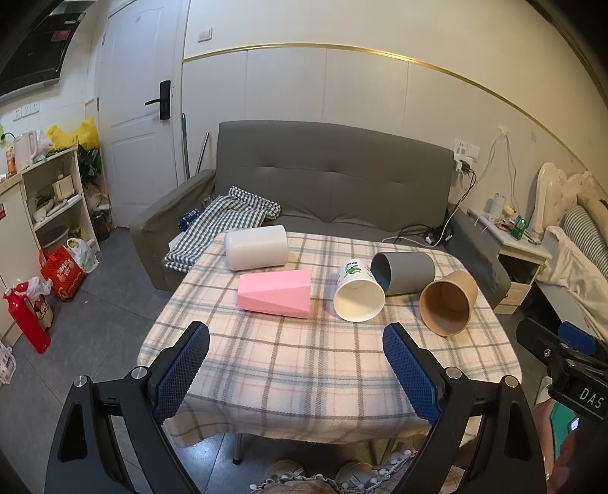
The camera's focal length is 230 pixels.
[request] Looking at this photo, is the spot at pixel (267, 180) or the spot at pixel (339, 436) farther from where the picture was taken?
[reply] the spot at pixel (267, 180)
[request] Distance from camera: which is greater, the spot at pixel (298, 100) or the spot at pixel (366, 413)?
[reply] the spot at pixel (298, 100)
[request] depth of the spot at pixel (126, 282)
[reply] around 108.7 cm
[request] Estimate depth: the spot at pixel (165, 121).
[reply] around 107.5 cm
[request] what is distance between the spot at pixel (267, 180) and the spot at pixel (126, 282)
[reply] around 98.0 cm
